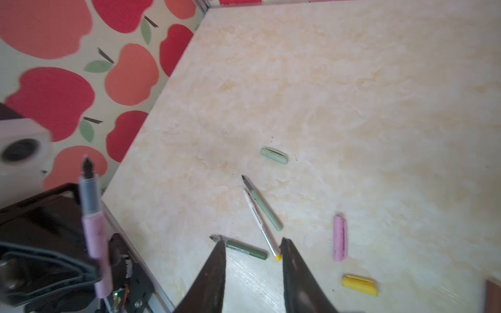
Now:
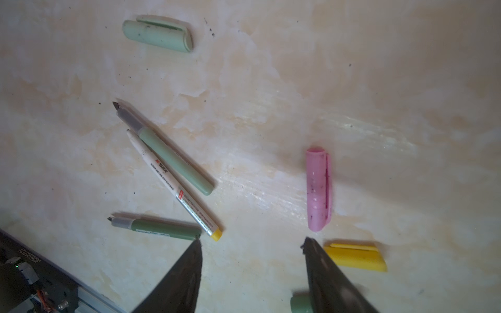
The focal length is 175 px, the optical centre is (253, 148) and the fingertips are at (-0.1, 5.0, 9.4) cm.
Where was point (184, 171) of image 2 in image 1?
[269, 215]
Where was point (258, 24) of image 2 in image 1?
[316, 161]
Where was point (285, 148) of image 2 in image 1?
[323, 214]
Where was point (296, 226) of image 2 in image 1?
[326, 259]
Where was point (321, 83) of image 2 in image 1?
[341, 188]
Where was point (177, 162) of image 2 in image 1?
[265, 211]
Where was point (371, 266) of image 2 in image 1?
[368, 290]
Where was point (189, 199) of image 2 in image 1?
[266, 233]
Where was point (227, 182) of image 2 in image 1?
[290, 226]
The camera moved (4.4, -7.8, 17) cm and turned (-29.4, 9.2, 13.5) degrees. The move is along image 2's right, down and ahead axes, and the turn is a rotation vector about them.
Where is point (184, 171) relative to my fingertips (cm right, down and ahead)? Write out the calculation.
Match in image 1: (269, 215)
Lens distortion: small
Without the rotation = (269, 215) rotated by (29.4, -9.2, -13.5) degrees = (244, 121)
Disparity in x = 244 - 184 = 60 px
Pixels from centre = 244 - 253 = -9 px
Depth = (focal length × move right - pixels from centre × move ahead) / disparity = (175 × 4.4 - (-9) × 17) / 60 = (770 - (-153)) / 60 = 923 / 60 = 15.4 cm
Right of the camera = (x - centre x) × depth / focal length = (184 - 253) × 15.4 / 175 = -6.1 cm
Down from the camera = (y - centre y) × depth / focal length = (171 - 148) × 15.4 / 175 = 2.0 cm
From the fingertips = (right, down, depth) - fingertips = (-6.1, 2.0, 15.4) - (-0.1, 5.0, 9.4) = (-6.0, -3.0, 6.0) cm
Would the fingertips close on that exact spot? no
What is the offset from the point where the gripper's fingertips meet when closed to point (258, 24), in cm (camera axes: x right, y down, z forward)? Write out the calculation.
Match in image 1: (316, 161)
Lens distortion: small, but non-square pixels can throw off triangulation
Depth by eye ≈ 12.1 cm
Right of the camera ≈ 0.4 cm
Down from the camera ≈ -8.1 cm
From the fingertips = (right, down, depth) - fingertips = (0.4, -8.1, 12.1) - (-0.1, 5.0, 9.4) = (0.5, -13.1, 2.7) cm
Would the fingertips close on that exact spot? no
